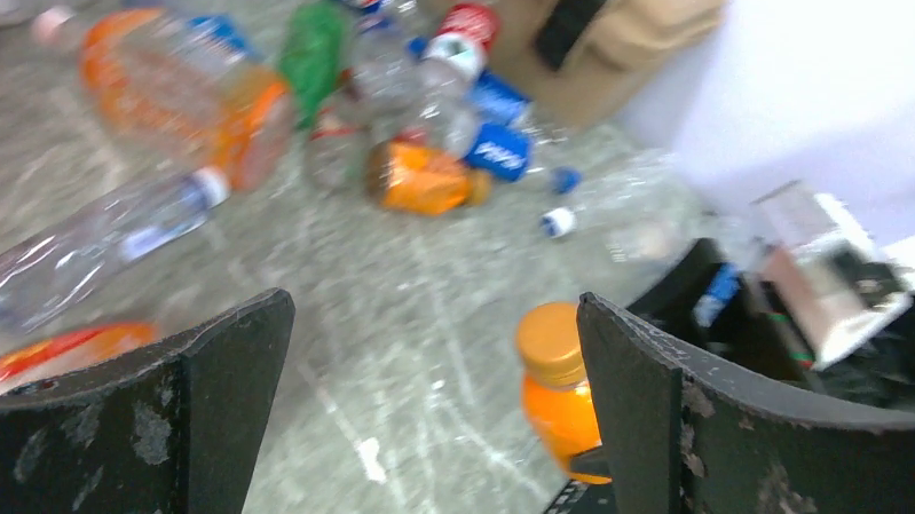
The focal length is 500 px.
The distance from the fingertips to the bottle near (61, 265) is 30.4 centimetres.
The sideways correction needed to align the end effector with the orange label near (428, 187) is 2.0 centimetres to the left.
